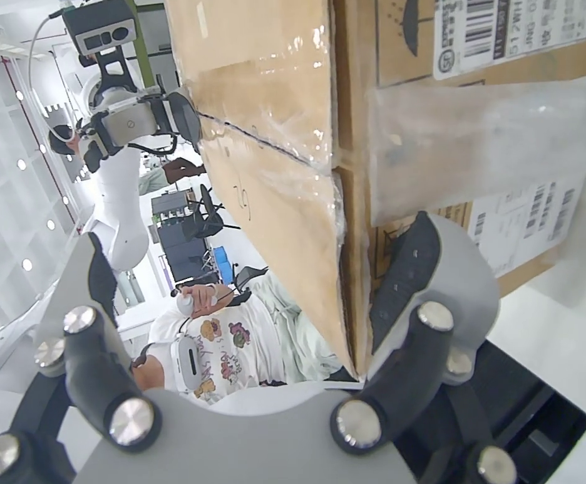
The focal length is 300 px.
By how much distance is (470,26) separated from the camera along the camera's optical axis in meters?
0.095

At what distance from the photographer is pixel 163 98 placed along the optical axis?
30.8cm

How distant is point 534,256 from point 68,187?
811.5cm

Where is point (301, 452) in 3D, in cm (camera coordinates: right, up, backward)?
(0.1, -3.9, -5.7)

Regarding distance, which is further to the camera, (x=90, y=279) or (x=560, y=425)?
(x=560, y=425)

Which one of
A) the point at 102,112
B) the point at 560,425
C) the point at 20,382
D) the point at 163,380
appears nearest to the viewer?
the point at 102,112

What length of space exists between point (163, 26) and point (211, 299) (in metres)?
1.621

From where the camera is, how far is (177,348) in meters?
0.933

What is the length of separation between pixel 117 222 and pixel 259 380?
2.393 feet

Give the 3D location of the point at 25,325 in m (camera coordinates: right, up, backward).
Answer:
(-0.450, -0.145, -0.449)

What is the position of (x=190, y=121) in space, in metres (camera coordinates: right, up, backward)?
(-0.113, 0.130, -0.305)

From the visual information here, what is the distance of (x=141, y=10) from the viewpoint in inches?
56.63

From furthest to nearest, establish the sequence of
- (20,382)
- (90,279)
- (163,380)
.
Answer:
(163,380)
(20,382)
(90,279)

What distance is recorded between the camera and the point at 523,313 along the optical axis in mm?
250

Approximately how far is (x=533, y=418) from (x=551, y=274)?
1.648 feet

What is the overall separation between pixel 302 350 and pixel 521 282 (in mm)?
842

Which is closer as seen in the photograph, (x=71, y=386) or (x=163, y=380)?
(x=71, y=386)

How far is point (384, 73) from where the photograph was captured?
0.091 m

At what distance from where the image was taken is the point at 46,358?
0.070m

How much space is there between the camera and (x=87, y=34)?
0.805ft

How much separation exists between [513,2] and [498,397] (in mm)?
692

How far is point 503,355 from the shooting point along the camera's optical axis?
597mm

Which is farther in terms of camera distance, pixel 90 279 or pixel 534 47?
pixel 534 47
